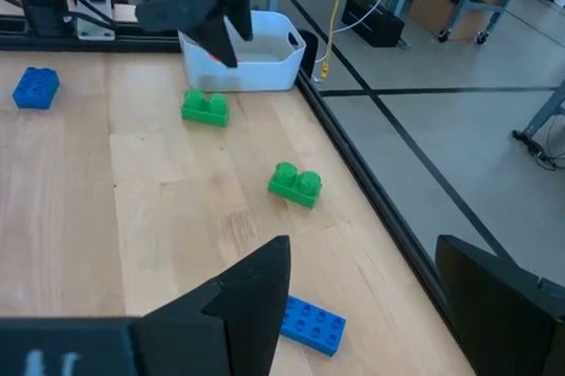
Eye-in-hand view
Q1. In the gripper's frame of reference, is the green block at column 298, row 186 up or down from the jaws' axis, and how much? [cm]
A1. 8.9 cm down.

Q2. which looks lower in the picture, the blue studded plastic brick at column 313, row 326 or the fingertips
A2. The blue studded plastic brick at column 313, row 326.

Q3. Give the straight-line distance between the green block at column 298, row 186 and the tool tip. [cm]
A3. 31.8 cm.

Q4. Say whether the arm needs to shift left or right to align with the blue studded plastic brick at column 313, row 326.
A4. Left.

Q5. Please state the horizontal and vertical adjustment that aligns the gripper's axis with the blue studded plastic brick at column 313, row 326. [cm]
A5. 2.7 cm left; 17.4 cm down.

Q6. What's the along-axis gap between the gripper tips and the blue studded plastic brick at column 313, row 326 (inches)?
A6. 6.1 in.

